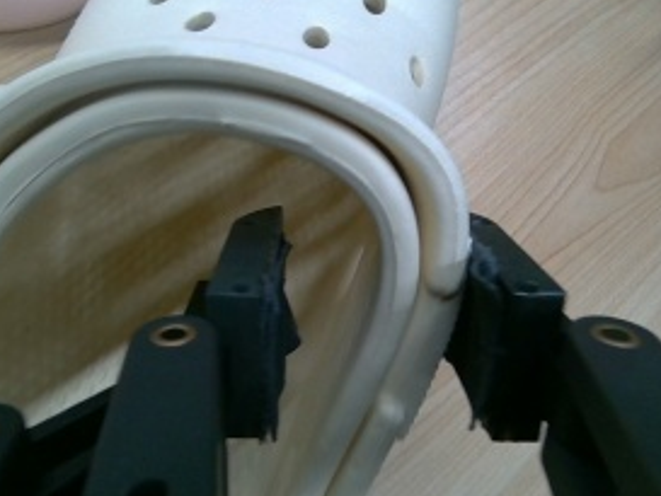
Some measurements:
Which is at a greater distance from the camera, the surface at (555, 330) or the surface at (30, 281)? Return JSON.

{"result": "surface at (30, 281)"}

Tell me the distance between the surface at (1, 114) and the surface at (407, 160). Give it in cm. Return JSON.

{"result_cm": 6.1}

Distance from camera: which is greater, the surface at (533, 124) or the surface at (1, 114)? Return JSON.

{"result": "surface at (533, 124)"}

